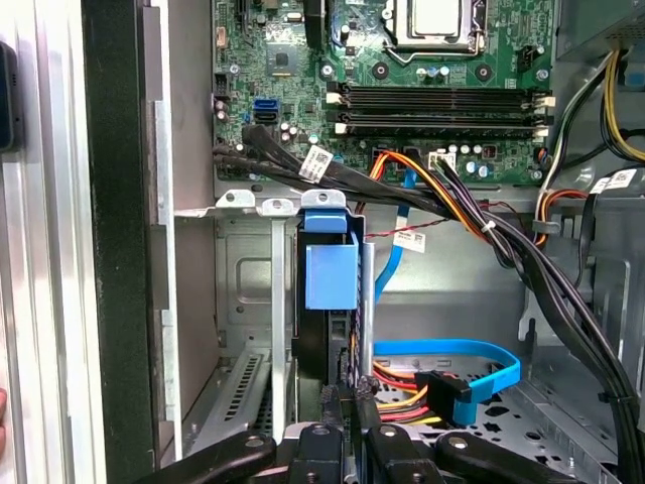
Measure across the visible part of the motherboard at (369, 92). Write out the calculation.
True span: about 23.6 cm
Edges: (214, 92), (549, 92)
Span in the image = 549 - 214 = 335 px
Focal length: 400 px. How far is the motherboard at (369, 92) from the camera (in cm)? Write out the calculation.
Distance from the camera = focal length * true span / span in the image = 400 * 23.6 / 335 = 28.2 cm
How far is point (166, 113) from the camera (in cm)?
14.2
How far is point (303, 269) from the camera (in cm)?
16.1
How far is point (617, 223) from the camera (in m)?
0.22
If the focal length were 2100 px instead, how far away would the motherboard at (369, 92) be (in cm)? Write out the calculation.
Distance from the camera = focal length * true span / span in the image = 2100 * 23.6 / 335 = 147.9 cm
